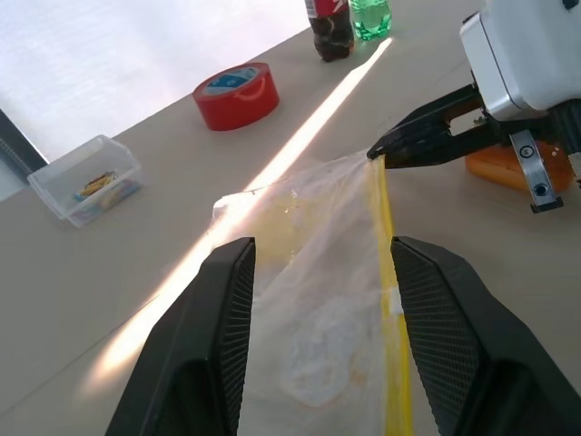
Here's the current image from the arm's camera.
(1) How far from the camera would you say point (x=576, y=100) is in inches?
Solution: 5 inches
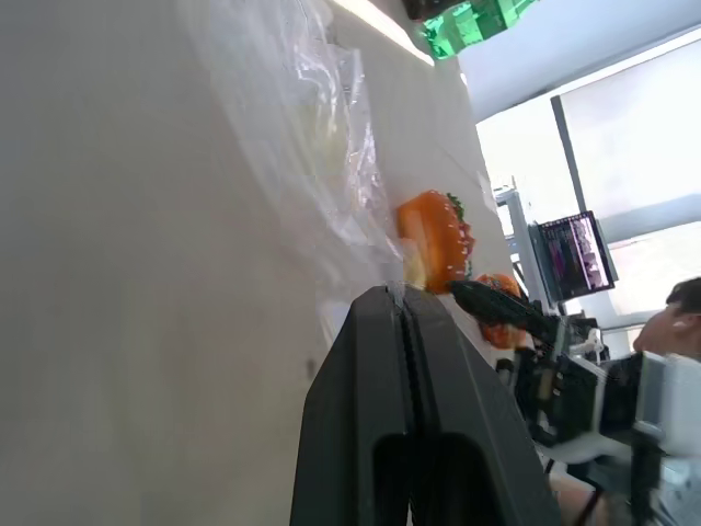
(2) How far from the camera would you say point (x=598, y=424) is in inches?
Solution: 9 inches
